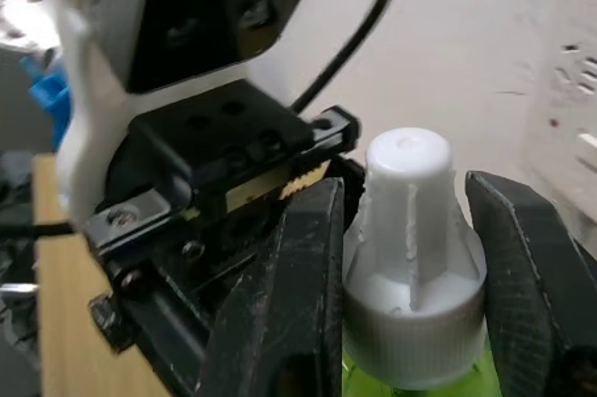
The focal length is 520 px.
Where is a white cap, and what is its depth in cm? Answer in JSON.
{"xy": [413, 262], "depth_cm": 8.1}
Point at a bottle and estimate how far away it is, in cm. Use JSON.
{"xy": [420, 377], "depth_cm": 8.6}
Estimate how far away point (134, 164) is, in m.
0.136
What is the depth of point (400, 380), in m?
0.087
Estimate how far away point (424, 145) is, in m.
0.079
